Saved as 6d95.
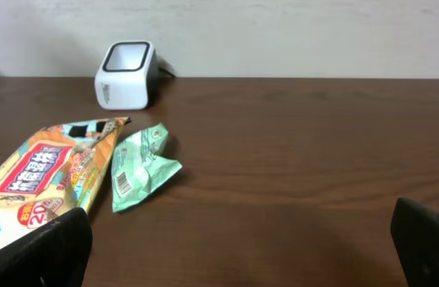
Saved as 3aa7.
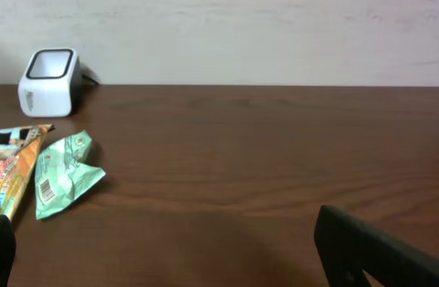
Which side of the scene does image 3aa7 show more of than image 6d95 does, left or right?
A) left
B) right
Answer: B
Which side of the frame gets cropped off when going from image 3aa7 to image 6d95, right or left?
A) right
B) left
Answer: A
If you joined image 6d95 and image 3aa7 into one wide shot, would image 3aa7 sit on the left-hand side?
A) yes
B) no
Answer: B
